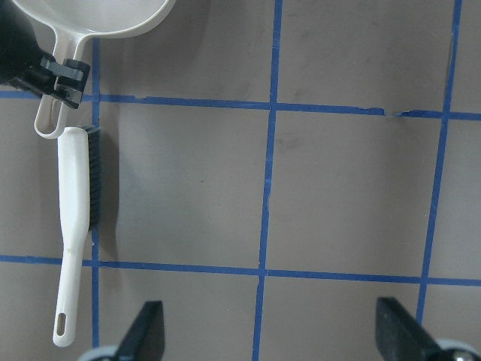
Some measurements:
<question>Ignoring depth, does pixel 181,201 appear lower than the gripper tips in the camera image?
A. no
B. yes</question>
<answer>A.</answer>
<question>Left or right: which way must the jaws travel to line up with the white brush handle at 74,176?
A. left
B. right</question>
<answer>A.</answer>
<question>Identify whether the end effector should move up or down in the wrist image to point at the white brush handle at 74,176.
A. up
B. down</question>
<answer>A.</answer>
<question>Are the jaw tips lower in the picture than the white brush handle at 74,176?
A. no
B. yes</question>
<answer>B.</answer>
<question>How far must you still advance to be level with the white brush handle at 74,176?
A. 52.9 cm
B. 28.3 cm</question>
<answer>B.</answer>
